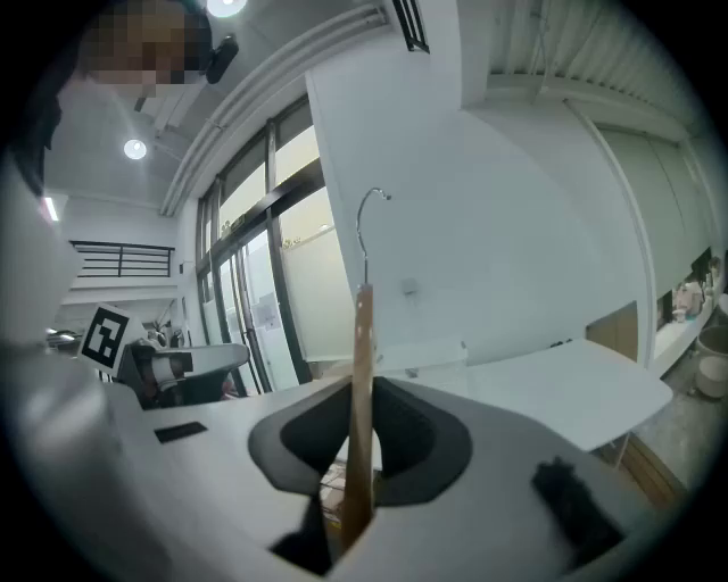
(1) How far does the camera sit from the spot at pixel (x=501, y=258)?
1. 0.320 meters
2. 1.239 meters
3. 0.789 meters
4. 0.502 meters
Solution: 3
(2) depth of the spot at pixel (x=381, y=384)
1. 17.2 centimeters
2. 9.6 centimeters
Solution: 2
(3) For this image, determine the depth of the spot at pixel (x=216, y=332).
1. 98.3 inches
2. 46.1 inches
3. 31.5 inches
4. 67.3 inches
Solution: 1
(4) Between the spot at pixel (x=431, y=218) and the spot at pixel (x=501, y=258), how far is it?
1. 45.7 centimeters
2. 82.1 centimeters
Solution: 1
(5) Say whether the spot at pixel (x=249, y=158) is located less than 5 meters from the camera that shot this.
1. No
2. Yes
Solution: 2
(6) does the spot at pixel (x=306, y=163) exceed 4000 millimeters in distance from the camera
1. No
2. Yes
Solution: 1
